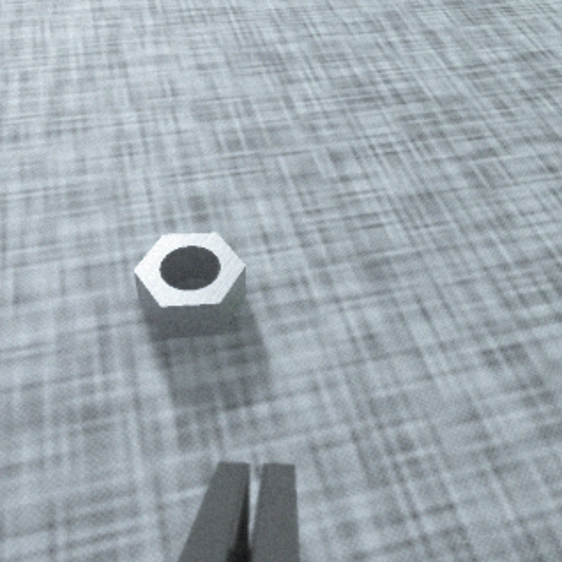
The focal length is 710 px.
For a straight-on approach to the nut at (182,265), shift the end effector 47 millimeters to the left and 4 millimeters up.
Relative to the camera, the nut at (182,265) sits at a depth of 301 millimeters.
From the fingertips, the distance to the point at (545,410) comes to 176 millimeters.
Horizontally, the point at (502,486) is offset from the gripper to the right.
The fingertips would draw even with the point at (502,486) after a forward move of 113 millimeters.
